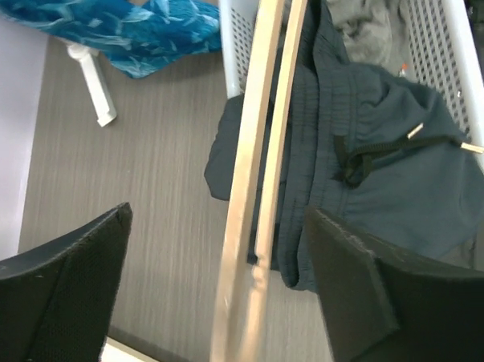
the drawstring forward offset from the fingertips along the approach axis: 12.5 cm
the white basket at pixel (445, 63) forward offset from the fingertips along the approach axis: 22.9 cm
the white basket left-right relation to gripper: Right
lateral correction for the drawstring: Right
